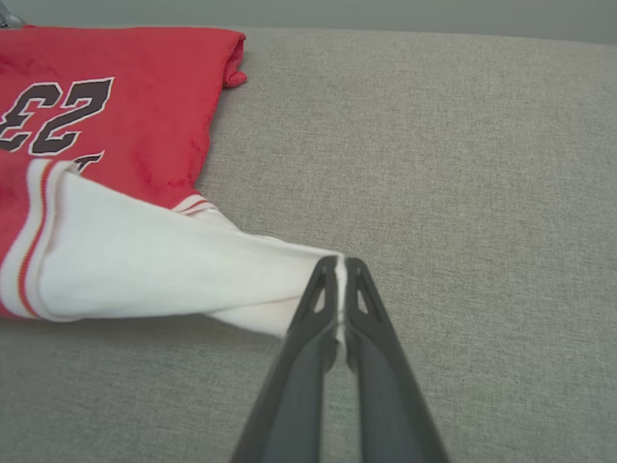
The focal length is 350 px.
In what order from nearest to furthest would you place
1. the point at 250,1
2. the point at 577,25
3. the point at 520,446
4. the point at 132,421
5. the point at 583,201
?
the point at 520,446
the point at 132,421
the point at 583,201
the point at 577,25
the point at 250,1

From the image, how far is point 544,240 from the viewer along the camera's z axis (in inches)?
7.45

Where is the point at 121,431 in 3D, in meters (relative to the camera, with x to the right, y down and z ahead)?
(-0.089, 0.095, 0.168)

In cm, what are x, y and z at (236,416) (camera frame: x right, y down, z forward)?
(-3.4, 8.6, 16.4)

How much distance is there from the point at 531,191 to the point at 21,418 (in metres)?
0.305

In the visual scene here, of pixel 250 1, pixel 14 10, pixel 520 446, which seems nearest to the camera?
pixel 520 446

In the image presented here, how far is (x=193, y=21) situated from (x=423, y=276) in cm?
56.3

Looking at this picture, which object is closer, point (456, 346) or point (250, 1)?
point (456, 346)

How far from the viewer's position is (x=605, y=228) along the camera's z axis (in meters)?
0.190

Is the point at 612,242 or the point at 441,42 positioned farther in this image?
the point at 441,42

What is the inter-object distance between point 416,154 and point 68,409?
24.1 centimetres

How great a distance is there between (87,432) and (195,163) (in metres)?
0.156

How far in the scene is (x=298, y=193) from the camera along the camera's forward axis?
0.220 metres

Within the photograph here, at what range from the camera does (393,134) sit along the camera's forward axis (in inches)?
9.32

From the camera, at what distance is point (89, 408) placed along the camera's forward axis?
17.4 cm

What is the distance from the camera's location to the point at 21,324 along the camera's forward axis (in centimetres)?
20.0

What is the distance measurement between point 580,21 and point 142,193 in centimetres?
52.2

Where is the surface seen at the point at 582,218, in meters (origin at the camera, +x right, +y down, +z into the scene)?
(0.161, -0.008, 0.194)

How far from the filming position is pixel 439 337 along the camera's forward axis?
17.0 centimetres

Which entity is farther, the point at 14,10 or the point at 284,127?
the point at 14,10

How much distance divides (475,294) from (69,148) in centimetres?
26.5

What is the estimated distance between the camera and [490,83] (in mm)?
256

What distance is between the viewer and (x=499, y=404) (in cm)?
15.4
